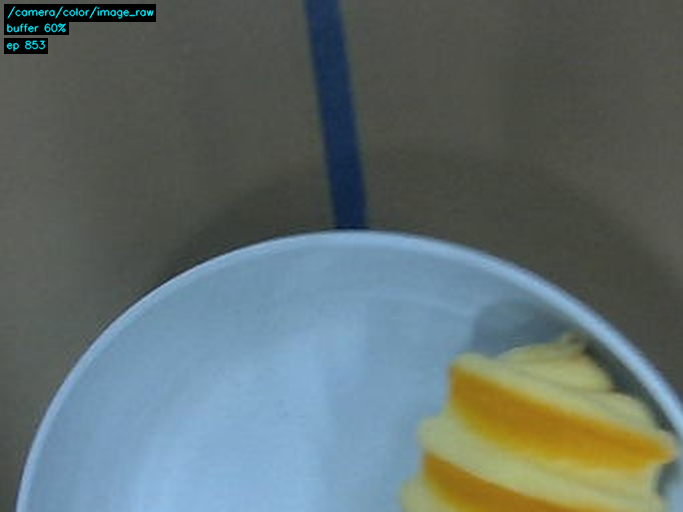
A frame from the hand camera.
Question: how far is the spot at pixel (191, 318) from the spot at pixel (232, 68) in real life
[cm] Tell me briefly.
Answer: Straight line: 7.0 cm.

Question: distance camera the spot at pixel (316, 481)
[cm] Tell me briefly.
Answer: Roughly 26.7 cm.

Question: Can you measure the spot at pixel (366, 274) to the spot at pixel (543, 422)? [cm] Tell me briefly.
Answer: Around 6.1 cm, point to point.

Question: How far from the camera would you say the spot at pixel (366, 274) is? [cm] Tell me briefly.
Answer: Looks like 24.3 cm.

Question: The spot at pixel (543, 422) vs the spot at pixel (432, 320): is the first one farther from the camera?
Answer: No

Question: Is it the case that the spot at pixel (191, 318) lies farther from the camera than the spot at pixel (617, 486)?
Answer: Yes

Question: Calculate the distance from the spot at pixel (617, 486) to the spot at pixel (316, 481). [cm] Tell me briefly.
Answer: About 9.1 cm.

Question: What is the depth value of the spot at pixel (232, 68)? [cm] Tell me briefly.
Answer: 26.4 cm.

